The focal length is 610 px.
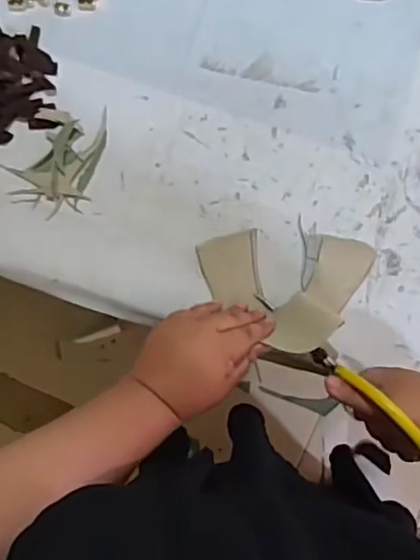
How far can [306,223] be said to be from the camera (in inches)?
24.34

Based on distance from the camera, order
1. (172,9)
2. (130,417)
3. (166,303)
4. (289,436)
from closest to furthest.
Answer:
(130,417)
(166,303)
(172,9)
(289,436)

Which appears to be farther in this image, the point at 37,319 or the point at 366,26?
the point at 37,319

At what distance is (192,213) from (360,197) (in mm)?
168

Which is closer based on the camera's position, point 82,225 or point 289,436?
point 82,225

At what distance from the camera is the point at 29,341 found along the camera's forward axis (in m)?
1.384

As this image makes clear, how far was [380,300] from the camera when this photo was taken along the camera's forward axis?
23.66 inches

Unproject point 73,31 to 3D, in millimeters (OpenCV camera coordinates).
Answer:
(-137, -245, 665)

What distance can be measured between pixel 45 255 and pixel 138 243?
92 mm

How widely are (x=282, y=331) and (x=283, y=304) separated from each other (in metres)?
0.038

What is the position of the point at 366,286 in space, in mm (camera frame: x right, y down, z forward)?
(154, 10, 602)

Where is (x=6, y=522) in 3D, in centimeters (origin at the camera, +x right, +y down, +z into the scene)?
(-13.1, 15.7, 37.9)

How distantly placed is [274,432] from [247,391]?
114 mm

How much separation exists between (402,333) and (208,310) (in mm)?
195

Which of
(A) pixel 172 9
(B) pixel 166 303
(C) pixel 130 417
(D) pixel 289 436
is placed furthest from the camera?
(D) pixel 289 436

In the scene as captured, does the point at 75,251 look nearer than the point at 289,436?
Yes

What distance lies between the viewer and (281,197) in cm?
62.5

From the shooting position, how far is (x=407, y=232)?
61.6cm

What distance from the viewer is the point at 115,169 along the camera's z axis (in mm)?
635

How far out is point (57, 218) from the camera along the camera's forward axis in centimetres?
62.5

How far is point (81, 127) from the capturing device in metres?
0.642

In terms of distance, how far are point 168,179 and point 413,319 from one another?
0.279 metres

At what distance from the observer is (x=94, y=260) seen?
2.017ft
